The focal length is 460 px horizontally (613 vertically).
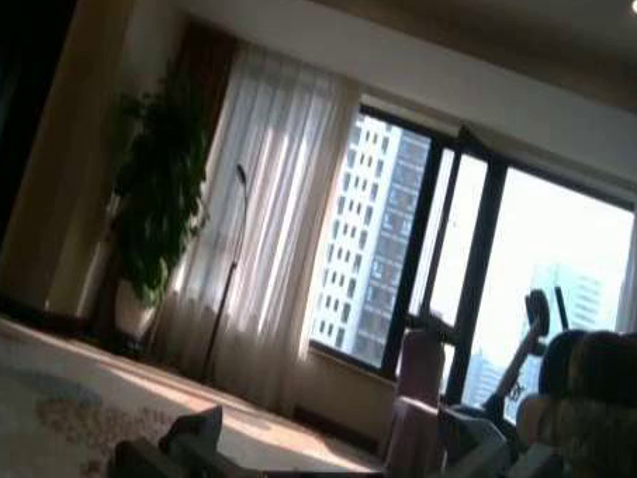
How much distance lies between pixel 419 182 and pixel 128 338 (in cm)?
270.2

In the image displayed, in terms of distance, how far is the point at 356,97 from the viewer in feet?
13.73

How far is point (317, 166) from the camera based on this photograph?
4115 millimetres

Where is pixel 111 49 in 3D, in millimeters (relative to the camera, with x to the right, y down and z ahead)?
(-1491, -1017, 3292)

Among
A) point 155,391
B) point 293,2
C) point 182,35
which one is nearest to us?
point 155,391

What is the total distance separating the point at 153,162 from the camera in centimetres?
328.7

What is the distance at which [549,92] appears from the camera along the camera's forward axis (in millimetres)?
3177

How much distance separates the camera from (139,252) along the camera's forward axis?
3.19 meters

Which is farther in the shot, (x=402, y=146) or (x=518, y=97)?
(x=402, y=146)

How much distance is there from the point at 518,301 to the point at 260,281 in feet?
7.50

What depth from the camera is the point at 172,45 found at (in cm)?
397.2

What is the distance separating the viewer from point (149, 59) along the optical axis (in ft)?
12.05

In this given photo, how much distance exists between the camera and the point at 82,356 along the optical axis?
2.73 metres

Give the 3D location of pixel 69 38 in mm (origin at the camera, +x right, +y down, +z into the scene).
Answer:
(-1811, -1089, 3317)

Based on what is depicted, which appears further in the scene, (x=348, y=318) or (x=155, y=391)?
(x=348, y=318)

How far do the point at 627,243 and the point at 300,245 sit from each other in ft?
9.48

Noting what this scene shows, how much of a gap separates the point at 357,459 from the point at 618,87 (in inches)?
101.12

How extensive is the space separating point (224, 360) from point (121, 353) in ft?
2.86

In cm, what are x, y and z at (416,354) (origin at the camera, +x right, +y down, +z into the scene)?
(82.0, 73.3, 382.4)

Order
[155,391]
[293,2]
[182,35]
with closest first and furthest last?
[155,391], [293,2], [182,35]

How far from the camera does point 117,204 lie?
360.0cm

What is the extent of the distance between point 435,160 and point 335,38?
4.375ft
